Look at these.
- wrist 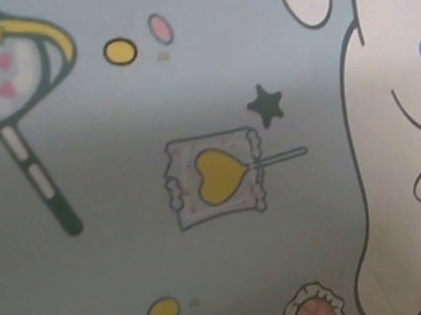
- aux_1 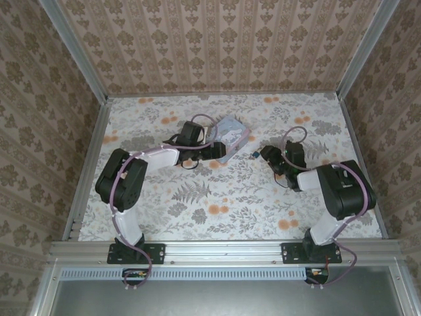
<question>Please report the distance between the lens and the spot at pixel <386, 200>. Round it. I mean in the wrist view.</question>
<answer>Around 8cm.</answer>
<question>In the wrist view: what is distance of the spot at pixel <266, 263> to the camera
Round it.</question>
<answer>Around 7cm.</answer>
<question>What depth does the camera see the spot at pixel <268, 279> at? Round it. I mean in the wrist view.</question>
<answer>Around 7cm.</answer>
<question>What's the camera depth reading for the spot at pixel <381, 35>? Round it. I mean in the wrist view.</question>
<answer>Around 8cm.</answer>
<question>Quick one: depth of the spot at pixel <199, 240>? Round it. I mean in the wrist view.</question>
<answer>Around 7cm.</answer>
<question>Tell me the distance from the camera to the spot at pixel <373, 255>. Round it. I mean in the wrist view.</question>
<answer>Around 8cm.</answer>
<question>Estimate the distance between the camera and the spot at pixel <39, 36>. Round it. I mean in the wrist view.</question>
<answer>Around 6cm.</answer>
